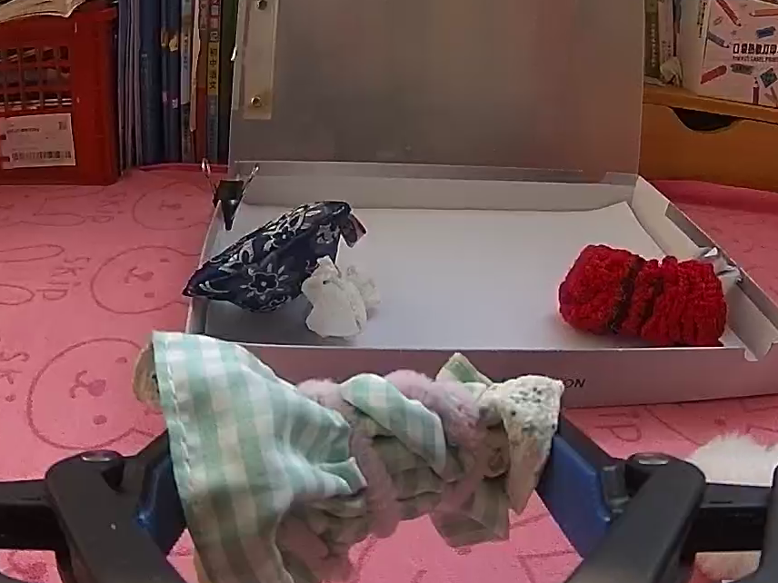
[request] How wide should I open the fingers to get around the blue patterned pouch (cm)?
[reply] approximately 3.4 cm
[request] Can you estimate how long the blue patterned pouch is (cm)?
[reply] approximately 6.8 cm
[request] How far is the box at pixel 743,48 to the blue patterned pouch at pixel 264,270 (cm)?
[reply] approximately 47.4 cm
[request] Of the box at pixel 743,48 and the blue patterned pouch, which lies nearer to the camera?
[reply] the blue patterned pouch
